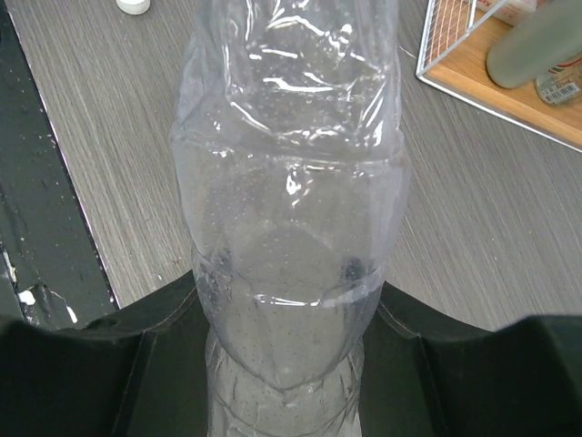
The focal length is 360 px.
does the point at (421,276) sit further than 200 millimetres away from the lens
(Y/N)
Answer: Y
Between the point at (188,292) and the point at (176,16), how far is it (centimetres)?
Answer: Roughly 32.9 centimetres in a straight line.
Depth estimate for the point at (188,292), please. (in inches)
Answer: Its depth is about 3.9 inches.
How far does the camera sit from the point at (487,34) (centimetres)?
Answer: It's 43.3 centimetres away.
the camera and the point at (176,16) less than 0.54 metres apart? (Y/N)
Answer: Y
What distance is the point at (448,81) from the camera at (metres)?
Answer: About 0.405 metres.
